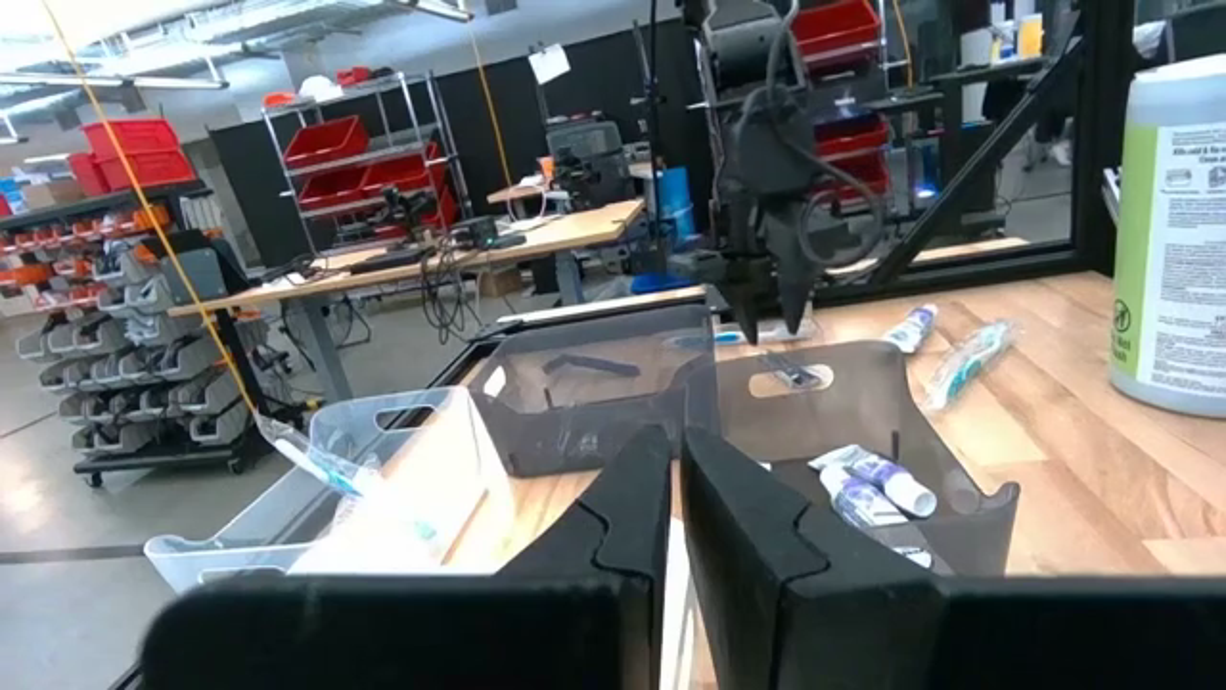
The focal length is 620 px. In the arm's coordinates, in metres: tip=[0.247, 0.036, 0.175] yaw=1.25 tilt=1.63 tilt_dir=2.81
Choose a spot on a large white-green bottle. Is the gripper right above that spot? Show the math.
Large white-green bottle: pixel (1173, 230)
Spot straight below the gripper: below the image
Error right in the image ≈ 0.322 m
Error up in the image ≈ 0.281 m
Image right, in the arm's axes = (cos(yaw), sin(yaw)) = (cos(1.25), sin(1.25)) = (0.315, 0.949)
Image up, in the arm's axes = (-sin(yaw), cos(yaw)) = (-0.949, 0.315)
Move = error right × image right + error up × image up = 0.322 × (0.315, 0.949) + 0.281 × (-0.949, 0.315) = (-0.165, 0.394) m
New position = tip + move = (0.247, 0.036) + (-0.165, 0.394) = (0.082, 0.430) m
Distance to move = √((-0.165)² + 0.394²) = 0.427 m
Lined up (within 0.02 m)? 0.427 ≥ 0.02, so no
